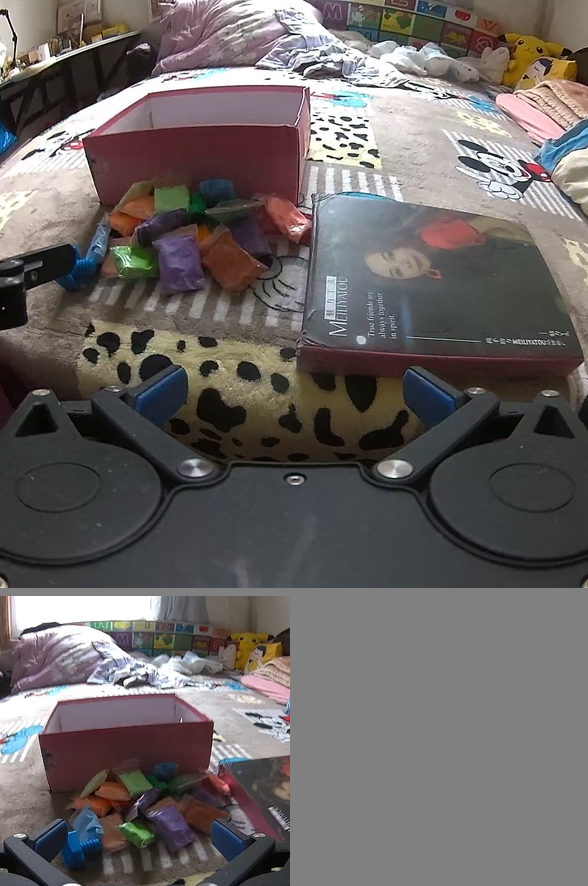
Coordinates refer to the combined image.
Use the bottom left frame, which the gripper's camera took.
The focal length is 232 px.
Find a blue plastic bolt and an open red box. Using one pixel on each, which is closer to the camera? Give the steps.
Blue plastic bolt: at (77, 849), depth: about 23.5 cm
Open red box: at (126, 748), depth: about 34.5 cm
Compare the depths: 23.5 < 34.5
Answer: blue plastic bolt
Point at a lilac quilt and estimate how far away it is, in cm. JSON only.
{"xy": [55, 656], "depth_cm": 119.6}
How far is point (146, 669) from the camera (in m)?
1.199
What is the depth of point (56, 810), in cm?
33.1
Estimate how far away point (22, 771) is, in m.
0.422
